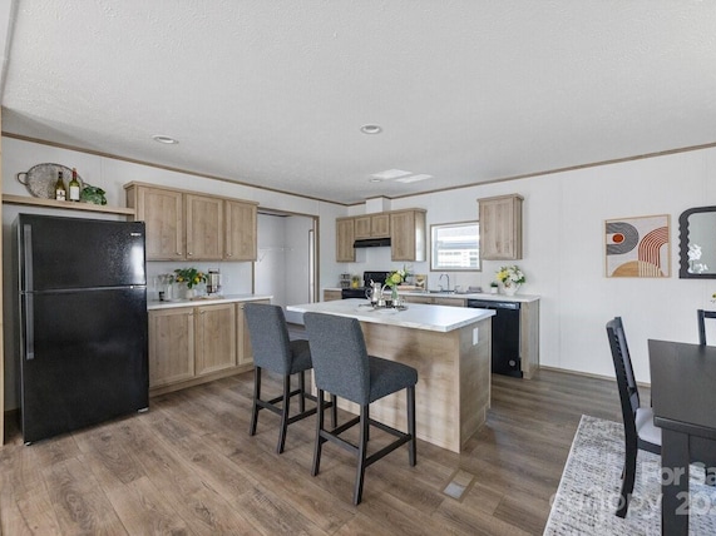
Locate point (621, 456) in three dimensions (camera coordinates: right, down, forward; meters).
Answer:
(1.79, 1.28, 2.22)

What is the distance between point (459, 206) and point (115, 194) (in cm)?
441

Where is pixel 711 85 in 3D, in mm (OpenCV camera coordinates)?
(2359, -1216, 2162)

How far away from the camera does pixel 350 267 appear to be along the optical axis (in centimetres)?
653

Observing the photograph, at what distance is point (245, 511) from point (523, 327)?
3388mm

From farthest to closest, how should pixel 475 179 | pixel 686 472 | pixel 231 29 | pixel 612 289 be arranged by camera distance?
pixel 475 179
pixel 612 289
pixel 231 29
pixel 686 472

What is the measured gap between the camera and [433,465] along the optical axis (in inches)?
88.6

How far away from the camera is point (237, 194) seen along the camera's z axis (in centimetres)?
489

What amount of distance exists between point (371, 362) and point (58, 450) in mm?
2400

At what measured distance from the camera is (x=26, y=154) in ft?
10.8

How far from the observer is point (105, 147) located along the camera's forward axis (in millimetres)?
3509

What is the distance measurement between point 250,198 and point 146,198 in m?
1.52

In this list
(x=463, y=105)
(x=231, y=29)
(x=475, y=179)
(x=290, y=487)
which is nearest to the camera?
(x=231, y=29)

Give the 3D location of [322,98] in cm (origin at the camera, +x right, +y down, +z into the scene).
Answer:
(-25, -121, 242)

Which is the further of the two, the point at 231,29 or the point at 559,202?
the point at 559,202

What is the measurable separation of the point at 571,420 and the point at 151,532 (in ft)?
10.0

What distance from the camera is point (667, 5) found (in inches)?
59.3

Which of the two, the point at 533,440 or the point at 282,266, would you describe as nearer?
the point at 533,440

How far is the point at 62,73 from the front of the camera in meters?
2.16

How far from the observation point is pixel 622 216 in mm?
3748

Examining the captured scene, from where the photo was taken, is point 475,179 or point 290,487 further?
point 475,179

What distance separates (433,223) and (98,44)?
14.5ft

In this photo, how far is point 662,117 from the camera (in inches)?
104
